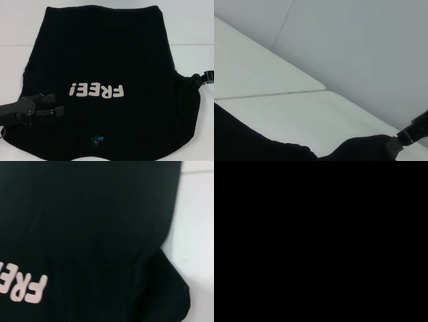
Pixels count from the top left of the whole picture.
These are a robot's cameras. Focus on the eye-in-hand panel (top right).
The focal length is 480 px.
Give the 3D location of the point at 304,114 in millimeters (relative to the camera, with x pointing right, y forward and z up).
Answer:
(-26, 762, -55)

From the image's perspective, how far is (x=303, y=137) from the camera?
0.673m

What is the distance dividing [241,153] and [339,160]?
0.416 feet

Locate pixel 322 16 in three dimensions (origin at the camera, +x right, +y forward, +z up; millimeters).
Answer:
(3, 995, 135)

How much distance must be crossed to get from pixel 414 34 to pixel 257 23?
1.152 ft

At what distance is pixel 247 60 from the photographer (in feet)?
2.933

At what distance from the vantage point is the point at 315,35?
1004mm

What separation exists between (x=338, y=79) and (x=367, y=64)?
6.9cm

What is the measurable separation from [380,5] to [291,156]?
18.70 inches

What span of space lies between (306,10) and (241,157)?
54.2cm

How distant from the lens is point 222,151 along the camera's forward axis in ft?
1.697

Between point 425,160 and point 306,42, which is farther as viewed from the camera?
point 306,42

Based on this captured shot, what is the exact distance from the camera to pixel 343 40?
3.211ft

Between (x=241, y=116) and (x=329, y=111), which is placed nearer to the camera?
(x=241, y=116)

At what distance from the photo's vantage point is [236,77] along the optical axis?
0.777 metres

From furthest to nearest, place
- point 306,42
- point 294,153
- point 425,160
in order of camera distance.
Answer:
point 306,42, point 425,160, point 294,153

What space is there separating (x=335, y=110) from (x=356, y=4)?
0.761ft

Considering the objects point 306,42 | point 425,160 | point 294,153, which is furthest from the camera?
point 306,42

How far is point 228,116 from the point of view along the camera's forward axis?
0.605 meters

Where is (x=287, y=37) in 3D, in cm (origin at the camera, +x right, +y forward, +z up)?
(-7.3, 103.1, 9.4)

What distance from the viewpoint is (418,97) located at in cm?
91.8

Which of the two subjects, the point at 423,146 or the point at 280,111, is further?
the point at 423,146

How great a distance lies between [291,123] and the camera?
70.2 cm
